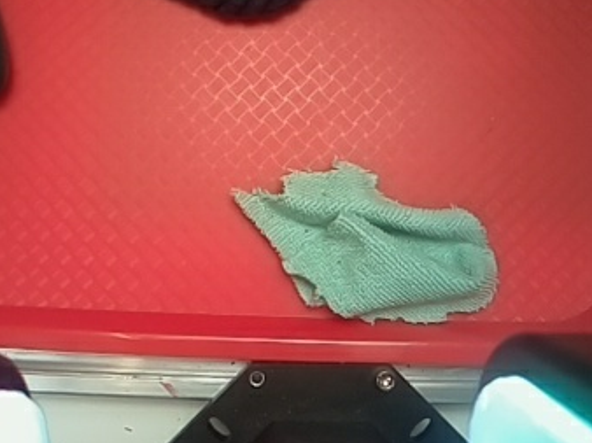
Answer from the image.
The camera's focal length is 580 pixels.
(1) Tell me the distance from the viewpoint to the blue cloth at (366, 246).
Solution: 265 mm
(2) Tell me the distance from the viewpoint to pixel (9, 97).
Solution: 271 mm
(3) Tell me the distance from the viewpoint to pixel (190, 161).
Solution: 276 mm
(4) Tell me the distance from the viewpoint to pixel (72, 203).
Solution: 272 mm
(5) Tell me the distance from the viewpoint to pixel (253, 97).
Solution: 278 mm
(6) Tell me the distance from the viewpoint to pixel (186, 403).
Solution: 274 mm
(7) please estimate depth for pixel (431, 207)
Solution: 281 mm
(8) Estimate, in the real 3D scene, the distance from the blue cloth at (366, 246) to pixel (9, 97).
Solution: 188 mm
